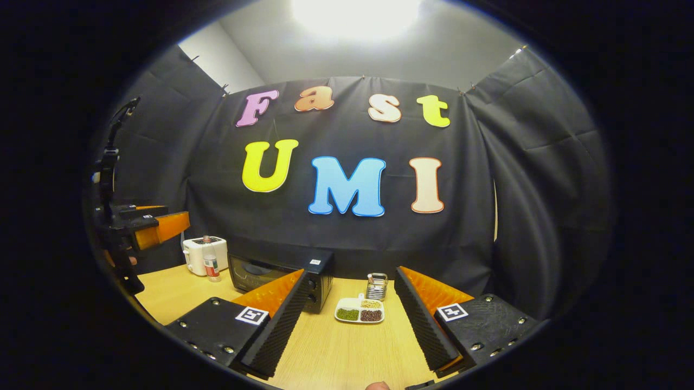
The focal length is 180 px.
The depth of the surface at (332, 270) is sixty centimetres.
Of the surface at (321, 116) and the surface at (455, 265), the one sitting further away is the surface at (321, 116).
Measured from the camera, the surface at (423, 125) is seventy-seven centimetres away.
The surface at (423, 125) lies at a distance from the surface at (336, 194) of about sixty centimetres.
